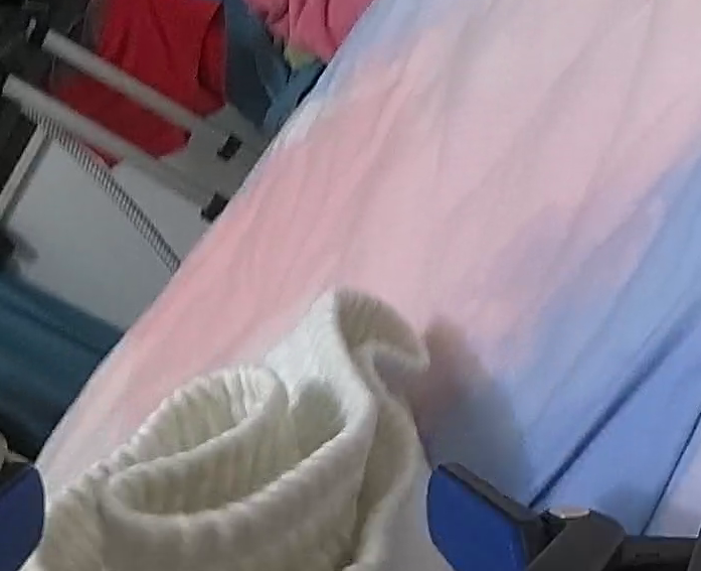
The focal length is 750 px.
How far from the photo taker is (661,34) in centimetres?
26.2

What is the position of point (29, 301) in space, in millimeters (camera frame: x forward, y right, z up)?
(1809, -829, -39)

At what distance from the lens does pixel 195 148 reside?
130.5 cm

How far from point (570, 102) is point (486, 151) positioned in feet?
0.166

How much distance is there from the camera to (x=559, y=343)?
238 millimetres

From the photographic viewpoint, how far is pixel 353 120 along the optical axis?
0.481 metres

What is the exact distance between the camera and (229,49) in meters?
1.394

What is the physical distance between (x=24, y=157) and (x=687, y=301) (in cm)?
177.2

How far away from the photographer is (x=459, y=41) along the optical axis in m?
0.401

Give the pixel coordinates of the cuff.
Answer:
(232, 489)

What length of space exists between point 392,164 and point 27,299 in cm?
165.1

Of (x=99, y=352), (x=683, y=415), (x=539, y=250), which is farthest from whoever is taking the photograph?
(x=99, y=352)

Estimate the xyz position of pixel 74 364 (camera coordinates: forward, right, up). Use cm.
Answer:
(189.9, -73.7, -21.0)

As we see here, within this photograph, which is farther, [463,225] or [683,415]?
[463,225]

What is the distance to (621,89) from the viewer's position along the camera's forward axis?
268 mm

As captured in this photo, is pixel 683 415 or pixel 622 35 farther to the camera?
pixel 622 35

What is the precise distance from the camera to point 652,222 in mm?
228

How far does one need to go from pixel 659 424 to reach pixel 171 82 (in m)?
1.208
